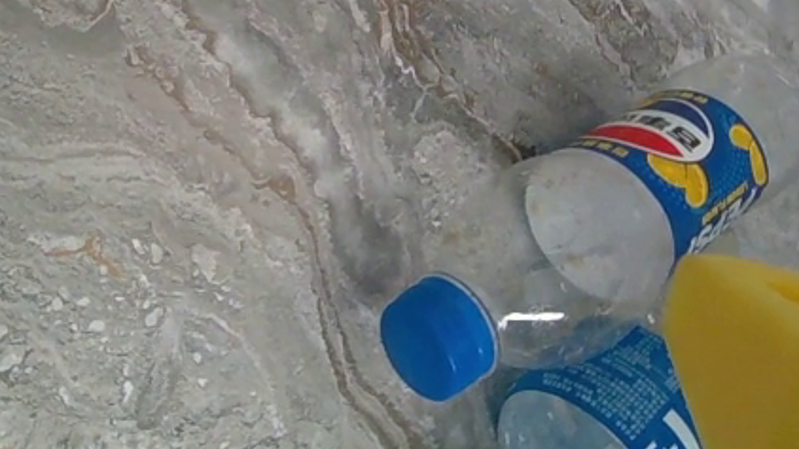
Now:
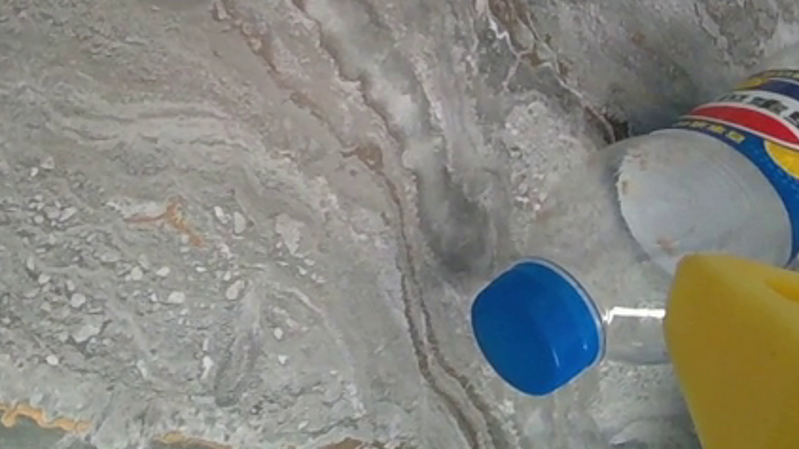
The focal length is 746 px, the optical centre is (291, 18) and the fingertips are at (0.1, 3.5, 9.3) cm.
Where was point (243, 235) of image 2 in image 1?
[160, 265]
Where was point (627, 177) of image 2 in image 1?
[534, 197]
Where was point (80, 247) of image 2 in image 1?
[2, 281]
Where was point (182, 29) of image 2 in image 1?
[97, 75]
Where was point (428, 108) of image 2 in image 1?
[338, 141]
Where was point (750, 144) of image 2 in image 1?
[634, 158]
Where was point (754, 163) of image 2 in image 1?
[637, 175]
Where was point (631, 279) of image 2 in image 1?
[528, 287]
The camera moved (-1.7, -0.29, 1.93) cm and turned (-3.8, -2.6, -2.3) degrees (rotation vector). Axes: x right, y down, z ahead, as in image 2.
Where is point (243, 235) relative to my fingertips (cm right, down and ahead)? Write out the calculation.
Match in image 1: (160, 265)
Lens distortion: small
Without the rotation = (160, 265) rotated by (3.8, 2.6, 2.3) degrees = (188, 205)
Parallax in x = 188 - 243 = -55 px
Pixels from centre = 188 - 291 = -103 px
Depth = (focal length * move right - pixels from centre * move ahead) / parallax = (746 * (-1.7) - (-103) * 1.93) / (-55) = (-1268.2 - (-198.79)) / (-55) = -1069.41 / (-55) = 19.4 cm
Right of the camera = (x - centre x) * depth / focal length = (243 - 291) * 19.4 / 746 = -1.2 cm
Down from the camera = (y - centre y) * depth / focal length = (235 - 18) * 19.4 / 746 = 5.6 cm
Offset = (right, down, depth) - fingertips = (-1.2, 5.6, 19.4) - (0.1, 3.5, 9.3) = (-1.3, 2.1, 10.1) cm
Between the fingers? no
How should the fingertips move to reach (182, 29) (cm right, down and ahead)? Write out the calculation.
Match in image 1: (97, 75)
Lens distortion: small
Without the rotation = (97, 75) rotated by (3.8, 2.6, 2.3) degrees = (132, 18)
Parallax in x = 132 - 182 = -50 px
Pixels from centre = 132 - 291 = -159 px
Depth = (focal length * move right - pixels from centre * move ahead) / parallax = (746 * (-1.7) - (-159) * 1.93) / (-50) = (-1268.2 - (-306.87)) / (-50) = -961.33 / (-50) = 19.2 cm
Right of the camera = (x - centre x) * depth / focal length = (182 - 291) * 19.2 / 746 = -2.8 cm
Down from the camera = (y - centre y) * depth / focal length = (29 - 18) * 19.2 / 746 = 0.3 cm
Offset = (right, down, depth) - fingertips = (-2.8, 0.3, 19.2) - (0.1, 3.5, 9.3) = (-2.9, -3.2, 9.9) cm
Between the fingers? no
